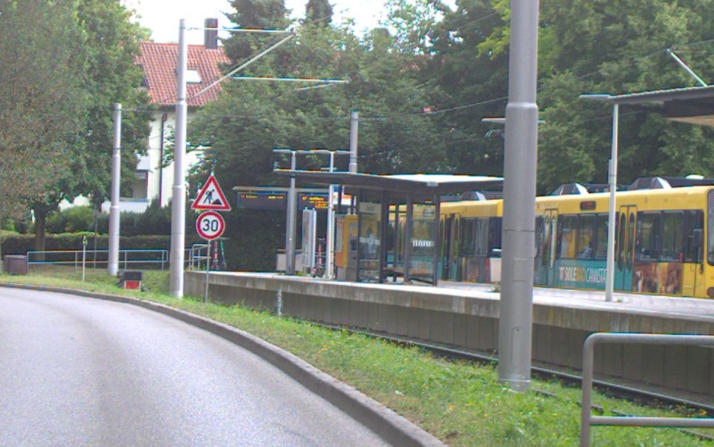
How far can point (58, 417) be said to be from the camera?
20.6 meters

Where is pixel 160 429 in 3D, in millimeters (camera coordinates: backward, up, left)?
(-19600, -1546, 1487)

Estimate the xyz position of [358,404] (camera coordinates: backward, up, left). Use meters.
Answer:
(-21.59, -1.49, -0.01)

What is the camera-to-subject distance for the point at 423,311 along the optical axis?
5986 cm

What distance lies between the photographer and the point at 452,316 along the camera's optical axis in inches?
2218

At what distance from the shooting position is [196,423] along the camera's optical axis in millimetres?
19936

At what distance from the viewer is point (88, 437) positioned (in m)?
18.7

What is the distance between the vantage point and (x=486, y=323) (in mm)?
53063

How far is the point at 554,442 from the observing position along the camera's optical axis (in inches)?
647

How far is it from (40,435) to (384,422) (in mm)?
2601

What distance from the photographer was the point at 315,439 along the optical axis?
18824 millimetres

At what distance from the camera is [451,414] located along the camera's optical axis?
18706mm

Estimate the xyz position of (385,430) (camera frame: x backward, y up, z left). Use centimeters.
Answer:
(-1922, -152, -20)
